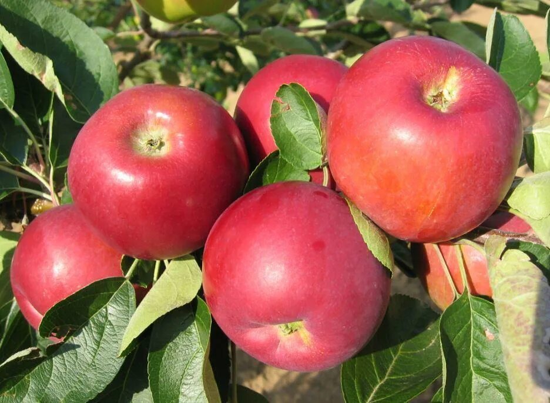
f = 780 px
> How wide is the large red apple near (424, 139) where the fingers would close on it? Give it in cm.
I'd put it at 8.0 centimetres.
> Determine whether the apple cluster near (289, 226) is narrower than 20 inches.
yes
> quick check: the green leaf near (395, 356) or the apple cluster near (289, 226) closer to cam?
The apple cluster, I think.
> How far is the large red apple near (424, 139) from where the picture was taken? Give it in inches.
Roughly 11.5 inches.
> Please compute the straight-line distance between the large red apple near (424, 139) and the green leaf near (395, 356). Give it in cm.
Approximately 12.6 centimetres.
